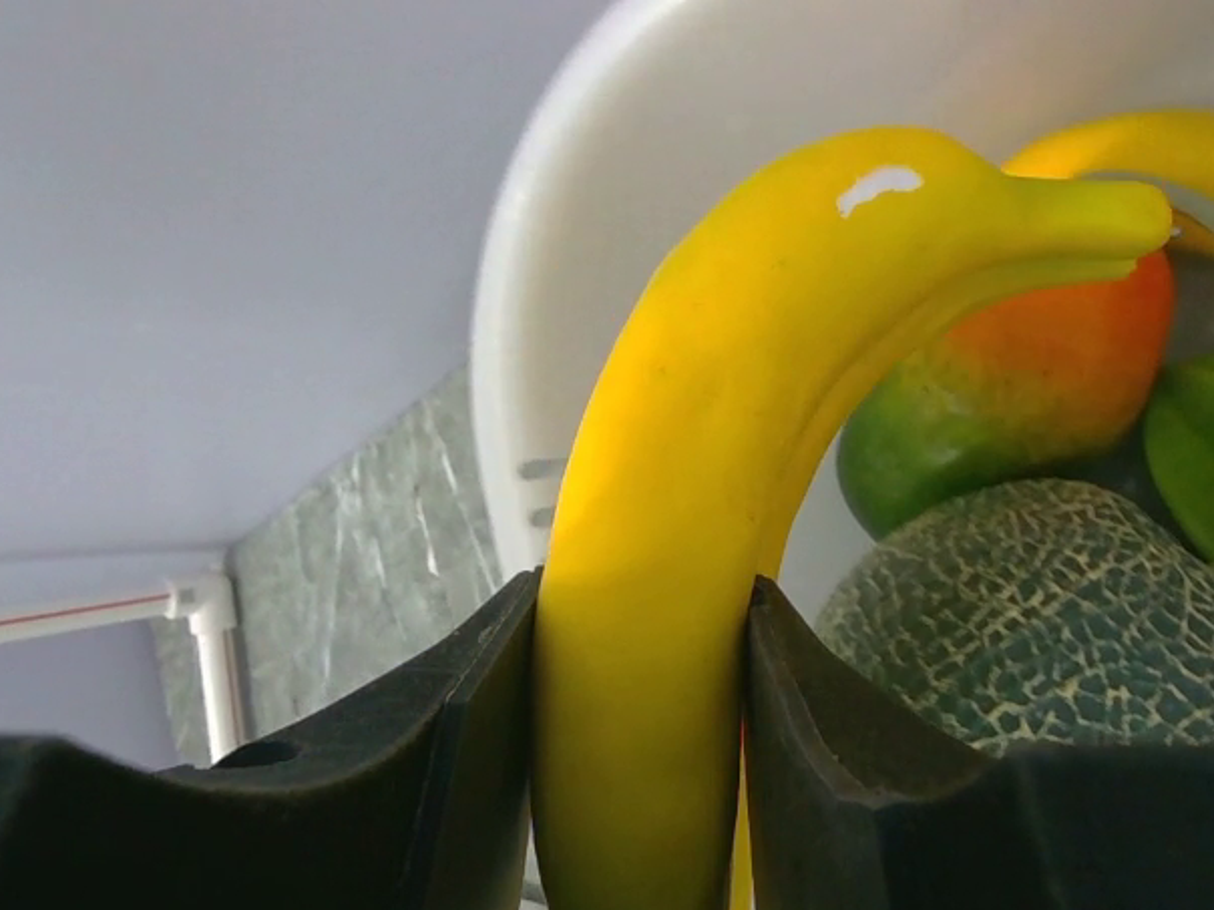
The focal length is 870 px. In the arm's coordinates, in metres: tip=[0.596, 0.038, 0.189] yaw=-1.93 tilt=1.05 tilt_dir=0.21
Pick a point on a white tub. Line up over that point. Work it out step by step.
White tub: pixel (616, 181)
Going straight down, the gripper lands at: (877, 545)
Gap right in the image ≈ -0.038 m
Gap up in the image ≈ 0.082 m
Image right, in the arm's axes = (cos(yaw), sin(yaw)) = (cos(-1.93), sin(-1.93)) = (-0.352, -0.936)
Image up, in the arm's axes = (-sin(yaw), cos(yaw)) = (0.936, -0.352)
Move = gap right * image right + gap up * image up = -0.038 * (-0.352, -0.936) + 0.082 * (0.936, -0.352) = (0.090, 0.007) m
Target = tip + move = (0.596, 0.038) + (0.090, 0.007) = (0.686, 0.045) m
Length of the move = sqrt(0.090^2 + 0.007^2) = 0.090 m
Lined up to begin with (within 0.02 m)? 0.090 >= 0.02, so no
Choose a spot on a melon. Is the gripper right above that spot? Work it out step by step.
Melon: pixel (1058, 603)
Going straight down, the gripper lands at: (877, 545)
Gap right in the image ≈ 0.045 m
Gap up in the image ≈ -0.007 m
Image right, in the arm's axes = (cos(yaw), sin(yaw)) = (cos(-1.93), sin(-1.93)) = (-0.352, -0.936)
Image up, in the arm's axes = (-sin(yaw), cos(yaw)) = (0.936, -0.352)
Move = gap right * image right + gap up * image up = 0.045 * (-0.352, -0.936) + (-0.007) * (0.936, -0.352) = (-0.022, -0.040) m
Target = tip + move = (0.596, 0.038) + (-0.022, -0.040) = (0.574, -0.002) m
Length of the move = sqrt((-0.022)^2 + (-0.040)^2) = 0.046 m
Lined up (within 0.02 m)? 0.046 >= 0.02, so no
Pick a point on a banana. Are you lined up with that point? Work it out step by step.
Banana: pixel (756, 382)
Going straight down, the gripper lands at: (877, 545)
Gap right in the image ≈ 0.028 m, ignoring height (the point only appears left of the landing spot because of the viewpoint)
Gap up in the image ≈ 0.034 m
Image right, in the arm's axes = (cos(yaw), sin(yaw)) = (cos(-1.93), sin(-1.93)) = (-0.352, -0.936)
Image up, in the arm's axes = (-sin(yaw), cos(yaw)) = (0.936, -0.352)
Move = gap right * image right + gap up * image up = 0.028 * (-0.352, -0.936) + 0.034 * (0.936, -0.352) = (0.022, -0.038) m
Target = tip + move = (0.596, 0.038) + (0.022, -0.038) = (0.618, 0.000) m
Length of the move = sqrt(0.022^2 + (-0.038)^2) = 0.044 m
Lined up (within 0.02 m)? 0.044 >= 0.02, so no
